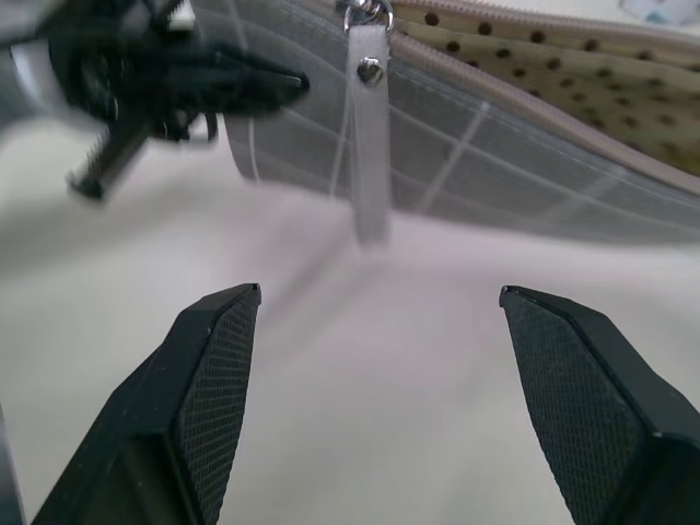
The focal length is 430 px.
how much farther is the spot at pixel [144, 142] compared to the spot at pixel [92, 62]
Answer in cm. Answer in JSON.
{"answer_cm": 3.0}
I'd like the distance from the camera to the spot at pixel [516, 163]. Answer in cm. Answer in JSON.
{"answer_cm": 15.2}
Depth of the spot at pixel [243, 308] from the viewer? Answer in cm. Answer in JSON.
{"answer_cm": 8.9}
Now find how far the spot at pixel [569, 345] is from the spot at pixel [543, 375]. Answer in cm. Answer in JSON.
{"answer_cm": 1.1}
If you measured from the camera, would the spot at pixel [345, 303] or the spot at pixel [569, 345] be closer? Answer in JSON.
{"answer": "spot at pixel [569, 345]"}
Measure the spot at pixel [243, 308] to the spot at pixel [345, 303], straight line. Answer in cm. Answer in JSON.
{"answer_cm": 17.4}
What's the z-distance of the spot at pixel [543, 375] from the camera? Answer in cm. Answer in JSON.
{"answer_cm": 8.2}
